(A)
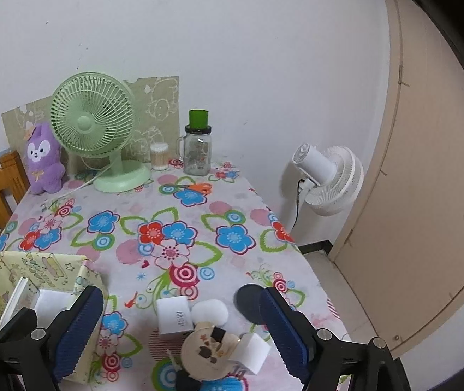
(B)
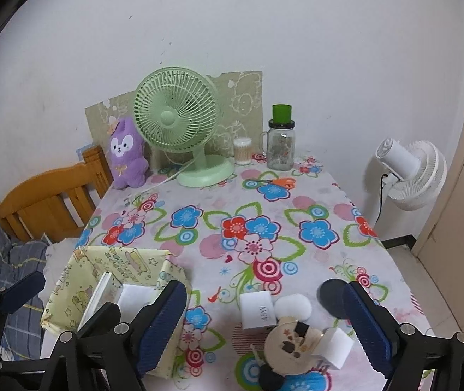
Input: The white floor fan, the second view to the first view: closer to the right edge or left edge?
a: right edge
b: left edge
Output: b
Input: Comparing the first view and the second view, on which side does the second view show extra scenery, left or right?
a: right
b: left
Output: b
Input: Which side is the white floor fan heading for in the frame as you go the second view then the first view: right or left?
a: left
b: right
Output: a
